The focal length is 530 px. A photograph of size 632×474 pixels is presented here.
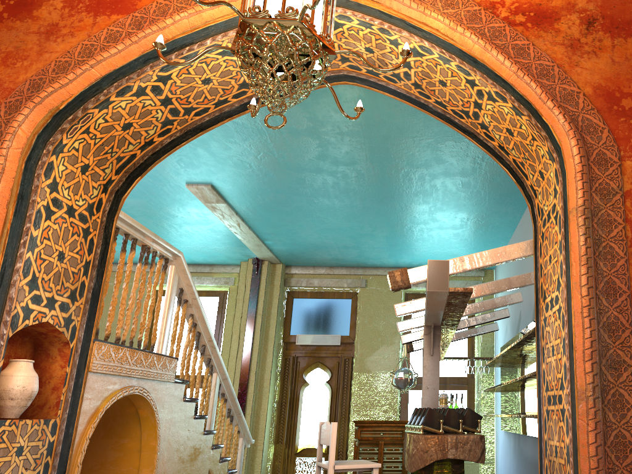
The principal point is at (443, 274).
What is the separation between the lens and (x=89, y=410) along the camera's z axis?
4.21 meters

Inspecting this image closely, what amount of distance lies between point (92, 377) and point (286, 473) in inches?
273

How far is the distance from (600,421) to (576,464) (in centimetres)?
31

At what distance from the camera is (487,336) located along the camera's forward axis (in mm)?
11056

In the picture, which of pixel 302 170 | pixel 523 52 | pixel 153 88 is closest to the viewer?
pixel 523 52

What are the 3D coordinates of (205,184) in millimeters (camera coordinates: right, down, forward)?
(-3286, -1234, 7223)

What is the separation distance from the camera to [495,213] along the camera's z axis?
823 centimetres

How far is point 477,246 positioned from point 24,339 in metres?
7.12

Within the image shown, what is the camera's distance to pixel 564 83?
3665 mm

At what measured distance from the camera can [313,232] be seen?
912 centimetres

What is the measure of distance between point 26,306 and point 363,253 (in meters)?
6.97

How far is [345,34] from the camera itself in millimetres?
4247

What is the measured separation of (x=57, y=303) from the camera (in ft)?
12.4

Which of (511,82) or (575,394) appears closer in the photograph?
(575,394)

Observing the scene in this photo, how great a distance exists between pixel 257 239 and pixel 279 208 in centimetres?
159

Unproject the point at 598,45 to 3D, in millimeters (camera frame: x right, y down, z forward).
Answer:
(1089, -1646, 3773)

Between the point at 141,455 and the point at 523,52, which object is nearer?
the point at 523,52

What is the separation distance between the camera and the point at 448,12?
3.75m

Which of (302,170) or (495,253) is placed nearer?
(495,253)

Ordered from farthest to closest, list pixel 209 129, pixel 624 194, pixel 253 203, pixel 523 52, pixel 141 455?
pixel 253 203
pixel 141 455
pixel 209 129
pixel 523 52
pixel 624 194

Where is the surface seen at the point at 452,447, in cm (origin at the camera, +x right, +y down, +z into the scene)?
(10, 139, 422)

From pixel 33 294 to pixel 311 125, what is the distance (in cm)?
310

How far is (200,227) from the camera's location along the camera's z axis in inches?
350
